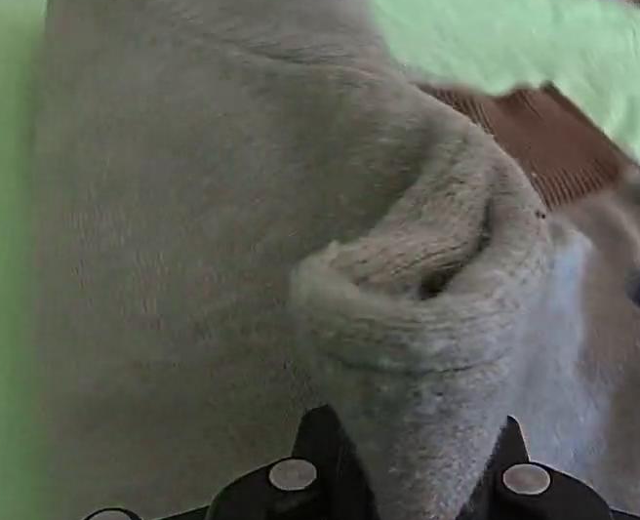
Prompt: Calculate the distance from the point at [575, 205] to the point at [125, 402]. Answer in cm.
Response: About 26.0 centimetres.

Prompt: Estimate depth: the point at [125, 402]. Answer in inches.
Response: I'd estimate 5.1 inches.

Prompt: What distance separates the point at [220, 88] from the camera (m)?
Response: The camera is 0.136 metres from the point at [220, 88].

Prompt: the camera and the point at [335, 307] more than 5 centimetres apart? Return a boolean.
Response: True

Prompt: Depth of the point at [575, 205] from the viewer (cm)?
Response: Its depth is about 30.4 centimetres.

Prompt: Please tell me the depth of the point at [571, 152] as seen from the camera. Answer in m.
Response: 0.321 metres, roughly.

